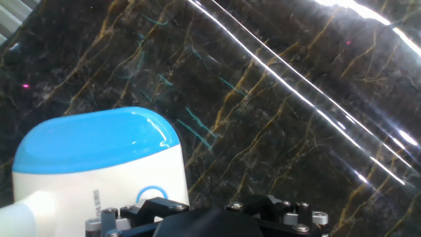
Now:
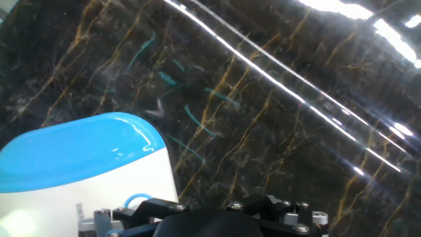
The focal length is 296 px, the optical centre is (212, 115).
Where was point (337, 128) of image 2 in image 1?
[347, 139]
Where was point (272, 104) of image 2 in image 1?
[285, 111]
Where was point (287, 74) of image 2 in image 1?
[302, 83]
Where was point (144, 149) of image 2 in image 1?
[160, 144]
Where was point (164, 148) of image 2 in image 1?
[178, 145]
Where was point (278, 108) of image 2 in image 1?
[291, 115]
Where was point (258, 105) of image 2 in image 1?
[271, 110]
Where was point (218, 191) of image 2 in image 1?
[226, 189]
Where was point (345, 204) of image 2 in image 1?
[347, 213]
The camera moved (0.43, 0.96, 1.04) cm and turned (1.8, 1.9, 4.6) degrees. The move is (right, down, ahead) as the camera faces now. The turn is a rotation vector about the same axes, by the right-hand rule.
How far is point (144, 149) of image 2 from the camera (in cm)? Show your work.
In image 1: (160, 144)
Lens distortion: small
Without the rotation = (160, 144) rotated by (-1.8, -1.9, -4.6) degrees = (153, 158)
Parallax in x = 153 - 144 = 9 px, too small to triangulate
Depth ≈ 25.3 cm
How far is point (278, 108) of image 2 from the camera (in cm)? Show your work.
In image 1: (291, 115)
Lens distortion: small
Without the rotation = (291, 115) rotated by (-1.8, -1.9, -4.6) degrees = (281, 118)
Parallax in y = 118 - 108 = 10 px
Pixels from centre = 118 - 115 = 3 px
Depth = (focal length × move down - pixels from centre × move ahead) / parallax = (296 × 0.96 - 3 × 1.04) / 10 = (284.16 - 3.12) / 10 = 281.04 / 10 = 28.1 cm
